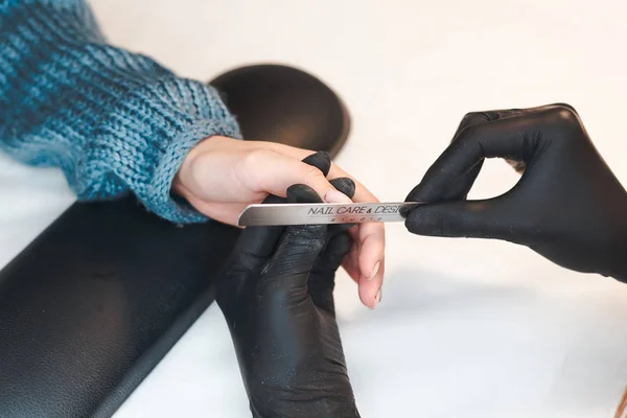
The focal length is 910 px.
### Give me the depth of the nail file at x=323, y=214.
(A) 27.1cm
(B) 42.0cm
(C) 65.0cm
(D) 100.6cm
C

